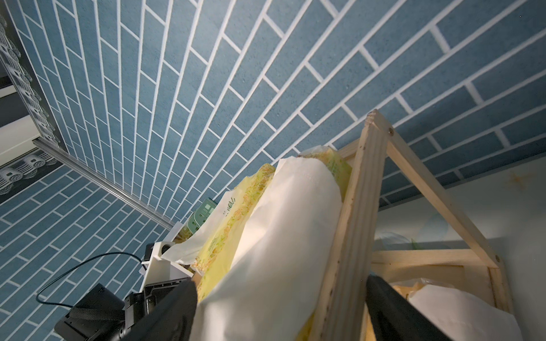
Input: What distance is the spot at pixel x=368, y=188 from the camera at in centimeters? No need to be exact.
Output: That's 12 cm.
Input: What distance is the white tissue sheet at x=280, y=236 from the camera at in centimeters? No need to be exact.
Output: That's 10 cm.
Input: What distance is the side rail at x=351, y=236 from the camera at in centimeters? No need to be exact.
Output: That's 10 cm.
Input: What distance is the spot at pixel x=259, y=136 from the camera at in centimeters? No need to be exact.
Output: That's 42 cm.
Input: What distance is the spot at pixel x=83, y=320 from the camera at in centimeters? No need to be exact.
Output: That's 31 cm.
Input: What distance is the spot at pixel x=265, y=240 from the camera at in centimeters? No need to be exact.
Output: That's 10 cm.
